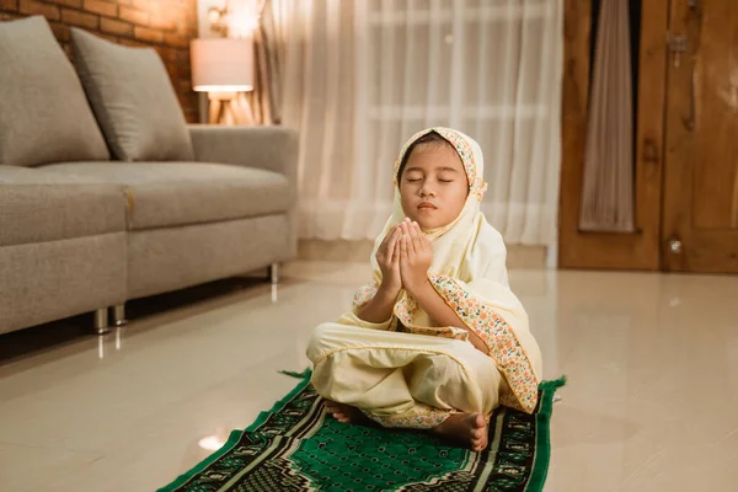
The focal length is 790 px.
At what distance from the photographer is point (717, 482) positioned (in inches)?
52.4

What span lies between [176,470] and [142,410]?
407mm

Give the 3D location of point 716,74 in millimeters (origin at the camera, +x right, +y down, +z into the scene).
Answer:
(1698, -839, 3844)

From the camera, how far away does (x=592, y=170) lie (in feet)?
13.1

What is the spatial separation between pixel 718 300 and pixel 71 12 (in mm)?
3060

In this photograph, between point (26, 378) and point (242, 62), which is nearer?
point (26, 378)

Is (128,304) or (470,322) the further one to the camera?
(128,304)

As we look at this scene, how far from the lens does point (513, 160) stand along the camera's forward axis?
4102 mm

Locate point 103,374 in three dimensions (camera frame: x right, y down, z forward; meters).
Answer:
(-0.69, 0.33, 2.04)

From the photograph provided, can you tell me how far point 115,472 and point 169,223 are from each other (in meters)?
1.48

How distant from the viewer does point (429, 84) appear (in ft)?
13.8

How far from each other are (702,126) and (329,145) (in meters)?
1.94

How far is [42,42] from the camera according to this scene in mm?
2904

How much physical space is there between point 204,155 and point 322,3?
4.10ft

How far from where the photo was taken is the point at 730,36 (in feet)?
12.5

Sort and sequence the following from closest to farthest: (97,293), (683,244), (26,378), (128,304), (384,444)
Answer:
(384,444), (26,378), (97,293), (128,304), (683,244)

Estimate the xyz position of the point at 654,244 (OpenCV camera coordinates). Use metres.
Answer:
(1.45, -0.01, 4.00)

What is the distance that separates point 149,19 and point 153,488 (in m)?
3.41

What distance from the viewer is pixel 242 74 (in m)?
4.21

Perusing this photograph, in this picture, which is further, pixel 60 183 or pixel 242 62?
pixel 242 62

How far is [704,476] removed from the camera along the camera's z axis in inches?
53.4

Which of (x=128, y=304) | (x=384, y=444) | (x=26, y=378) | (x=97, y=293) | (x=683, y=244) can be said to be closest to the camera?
(x=384, y=444)

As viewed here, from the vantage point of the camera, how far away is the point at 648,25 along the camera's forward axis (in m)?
3.89
